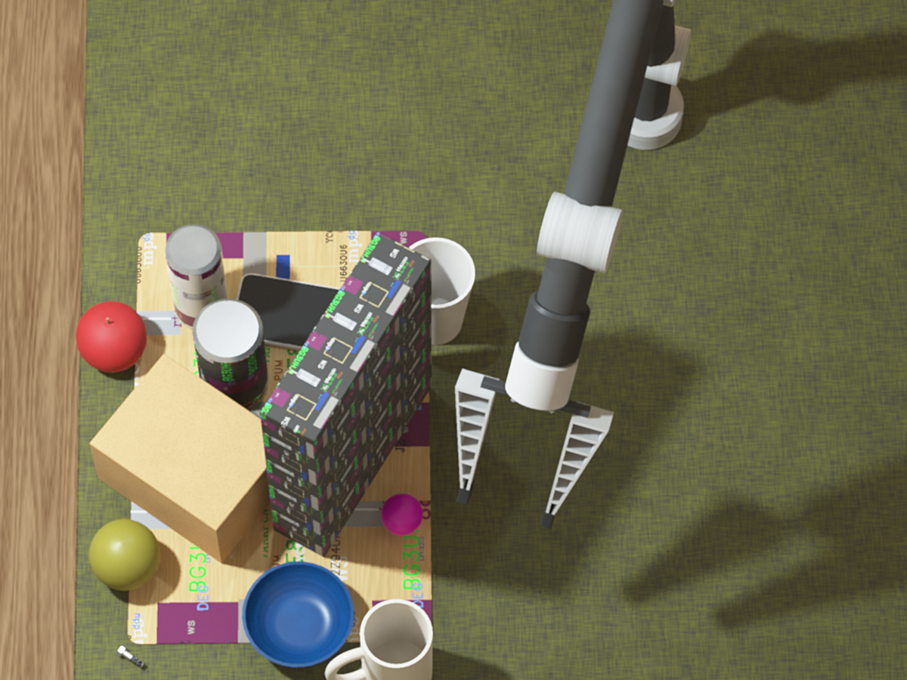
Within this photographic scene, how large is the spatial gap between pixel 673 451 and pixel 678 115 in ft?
1.14

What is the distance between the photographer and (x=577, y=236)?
113.60 inches

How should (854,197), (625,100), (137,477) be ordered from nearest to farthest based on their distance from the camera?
(625,100) < (137,477) < (854,197)

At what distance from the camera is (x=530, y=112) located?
3424 mm

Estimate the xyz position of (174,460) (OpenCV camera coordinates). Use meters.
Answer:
(-0.259, 0.112, 3.170)

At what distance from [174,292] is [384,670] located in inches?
17.35

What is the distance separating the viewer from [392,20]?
3.47 meters

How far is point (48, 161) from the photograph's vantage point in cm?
444.8

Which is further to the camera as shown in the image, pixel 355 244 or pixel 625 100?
pixel 355 244

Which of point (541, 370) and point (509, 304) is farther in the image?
point (509, 304)

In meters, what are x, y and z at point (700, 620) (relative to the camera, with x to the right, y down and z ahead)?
(0.232, 0.264, 3.203)

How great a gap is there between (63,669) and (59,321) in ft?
1.54

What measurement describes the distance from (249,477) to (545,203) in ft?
1.45

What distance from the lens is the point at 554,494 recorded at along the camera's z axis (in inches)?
119.57

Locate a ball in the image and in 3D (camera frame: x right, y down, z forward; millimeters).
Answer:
(125, 554), at (-304, 199, 3157)

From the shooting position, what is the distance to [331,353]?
9.833ft

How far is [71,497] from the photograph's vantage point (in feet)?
13.96

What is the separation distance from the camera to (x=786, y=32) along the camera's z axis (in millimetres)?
3463

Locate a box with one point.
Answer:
(187, 458)
